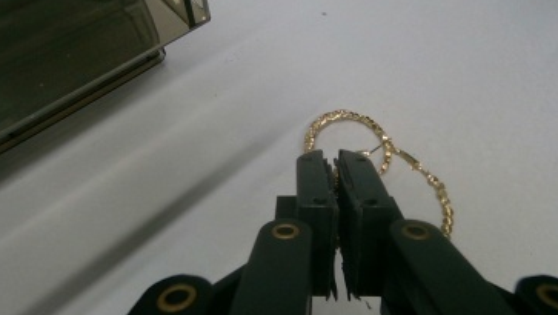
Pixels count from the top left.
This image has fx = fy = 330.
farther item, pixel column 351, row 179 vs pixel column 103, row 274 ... pixel column 103, row 274
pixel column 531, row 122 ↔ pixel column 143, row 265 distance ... 20.6 centimetres
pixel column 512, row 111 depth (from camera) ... 17.7 centimetres
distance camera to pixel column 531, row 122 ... 17.4 centimetres
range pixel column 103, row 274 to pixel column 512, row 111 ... 21.6 centimetres
